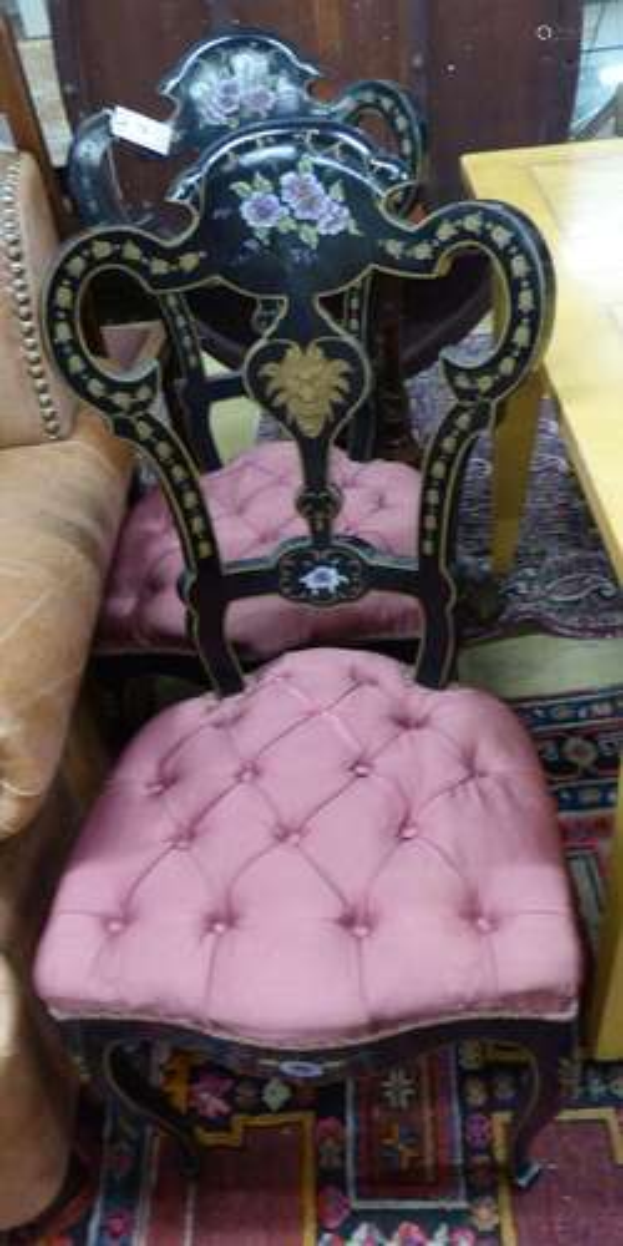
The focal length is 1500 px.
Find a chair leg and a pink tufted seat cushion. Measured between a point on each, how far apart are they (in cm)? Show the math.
Chair leg: at (539, 1097), depth ≈ 125.9 cm
Pink tufted seat cushion: at (317, 865), depth ≈ 122.9 cm
Offset in the image plane ≈ 27.2 cm
Depth offset = 125.9 - 122.9 = 3.0 cm
Total distance = √(offset in the image plane² + depth offset²) = √(27.2² + 3.0²) = 27.4 cm
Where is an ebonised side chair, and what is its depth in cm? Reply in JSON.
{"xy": [312, 758], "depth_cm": 130.9}
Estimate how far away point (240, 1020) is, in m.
1.156
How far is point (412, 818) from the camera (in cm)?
126.6
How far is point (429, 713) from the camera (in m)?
1.349
